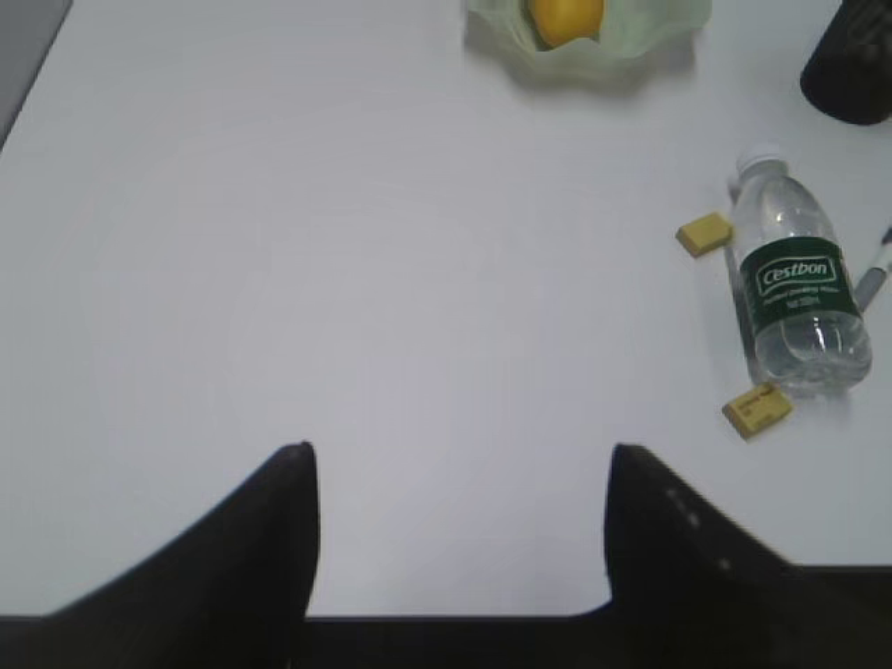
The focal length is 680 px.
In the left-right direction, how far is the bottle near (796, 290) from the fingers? right by 19.5 cm
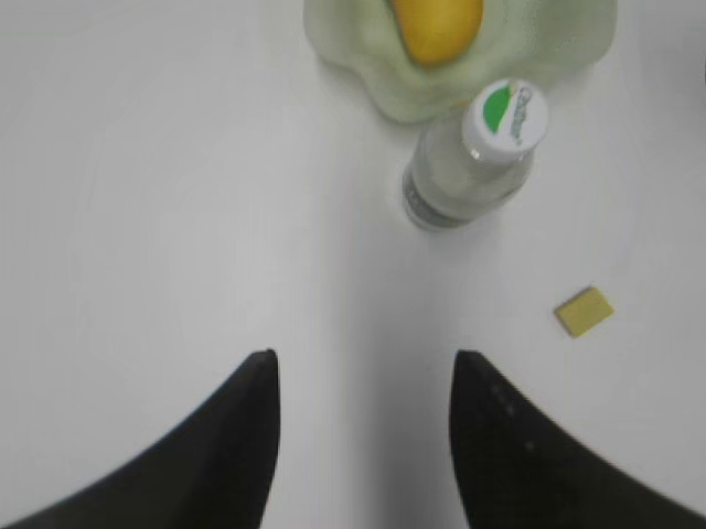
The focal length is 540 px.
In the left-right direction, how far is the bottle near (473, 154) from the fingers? right by 5.0 cm
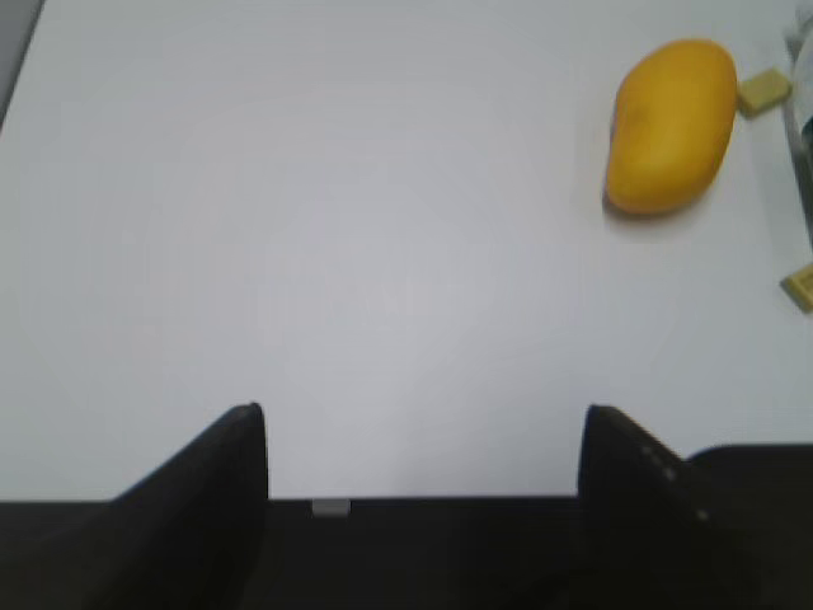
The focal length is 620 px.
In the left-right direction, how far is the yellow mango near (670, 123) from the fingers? right by 13.6 cm
